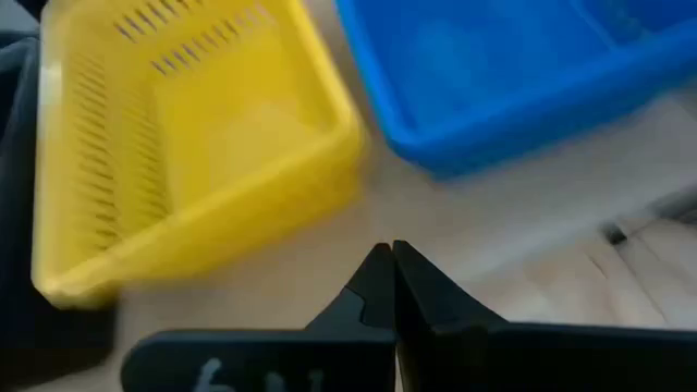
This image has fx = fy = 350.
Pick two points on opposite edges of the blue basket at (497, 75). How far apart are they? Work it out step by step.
Physical span: about 10.1 cm
Opposite edges: (367, 88), (667, 88)
Apparent span = 667 - 367 = 300 px
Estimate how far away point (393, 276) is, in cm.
8.1
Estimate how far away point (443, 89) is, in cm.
16.7
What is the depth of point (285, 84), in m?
0.192
